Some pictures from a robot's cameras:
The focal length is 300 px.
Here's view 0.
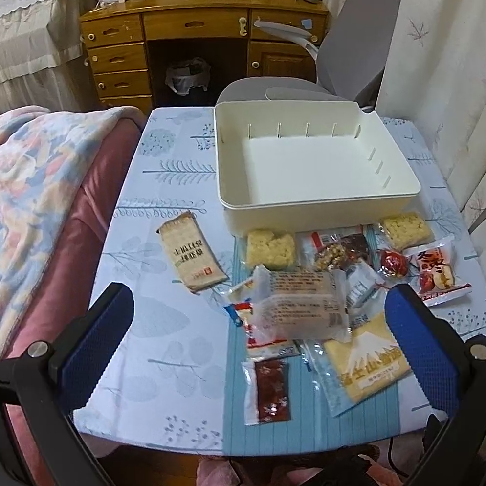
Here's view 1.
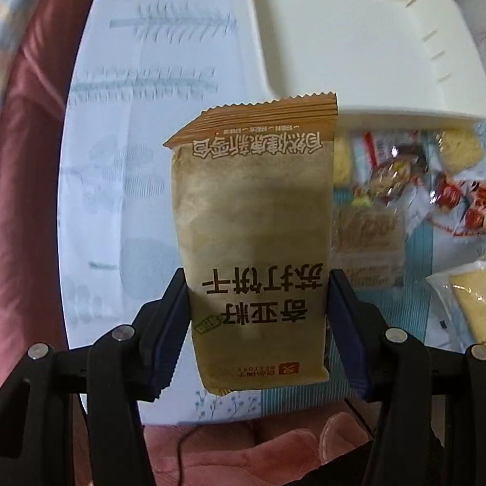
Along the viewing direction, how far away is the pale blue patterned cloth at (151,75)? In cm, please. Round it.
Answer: 28 cm.
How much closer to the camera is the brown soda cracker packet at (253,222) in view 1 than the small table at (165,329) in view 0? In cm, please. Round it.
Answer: 25 cm.
